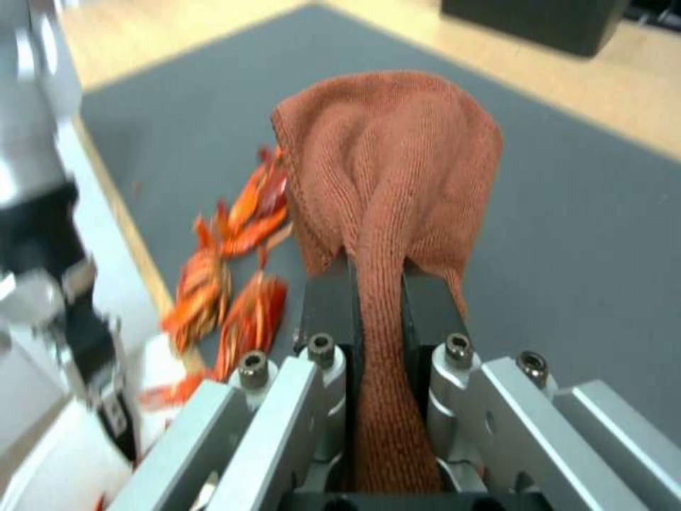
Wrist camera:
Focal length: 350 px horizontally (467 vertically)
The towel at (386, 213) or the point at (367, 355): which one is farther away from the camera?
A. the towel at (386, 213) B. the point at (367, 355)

A

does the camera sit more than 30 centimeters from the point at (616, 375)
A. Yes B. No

B

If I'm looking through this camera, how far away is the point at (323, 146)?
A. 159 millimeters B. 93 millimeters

A

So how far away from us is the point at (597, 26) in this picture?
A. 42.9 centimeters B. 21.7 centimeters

A

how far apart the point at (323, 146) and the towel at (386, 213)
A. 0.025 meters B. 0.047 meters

B

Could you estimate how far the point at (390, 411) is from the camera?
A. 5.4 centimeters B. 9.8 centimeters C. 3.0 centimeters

B

